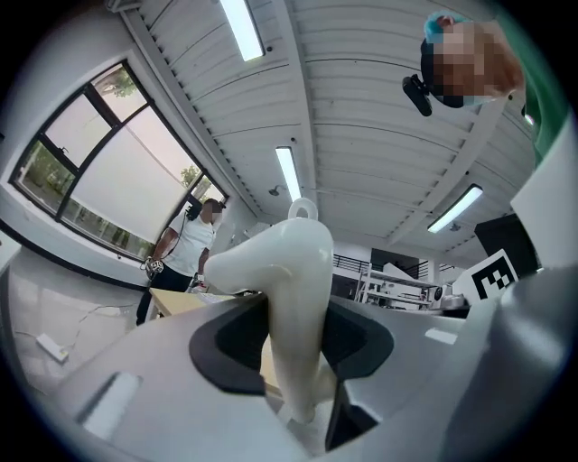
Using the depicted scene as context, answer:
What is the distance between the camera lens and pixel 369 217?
2.616 m

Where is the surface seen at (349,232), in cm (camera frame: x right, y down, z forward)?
(166.3, 11.8, 341.2)

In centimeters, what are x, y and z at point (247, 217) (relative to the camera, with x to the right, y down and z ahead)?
(-111.7, -27.9, 368.2)

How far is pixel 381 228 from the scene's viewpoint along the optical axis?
279.2 centimetres

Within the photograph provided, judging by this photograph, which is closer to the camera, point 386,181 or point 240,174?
point 386,181

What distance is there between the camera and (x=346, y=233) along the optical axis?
135.16 inches

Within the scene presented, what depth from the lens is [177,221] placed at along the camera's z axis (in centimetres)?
103.8

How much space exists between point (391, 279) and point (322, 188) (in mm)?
2500

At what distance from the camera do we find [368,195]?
2.084m

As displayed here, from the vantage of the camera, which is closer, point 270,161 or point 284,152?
point 284,152

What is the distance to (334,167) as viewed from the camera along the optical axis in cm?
187.2

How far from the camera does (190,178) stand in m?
2.130

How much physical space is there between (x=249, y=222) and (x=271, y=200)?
0.993m

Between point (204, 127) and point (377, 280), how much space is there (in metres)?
4.540

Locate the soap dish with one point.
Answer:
(292, 280)

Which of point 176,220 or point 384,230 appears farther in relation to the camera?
point 384,230

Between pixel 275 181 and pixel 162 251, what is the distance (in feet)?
7.243

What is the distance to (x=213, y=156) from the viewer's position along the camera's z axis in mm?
2100
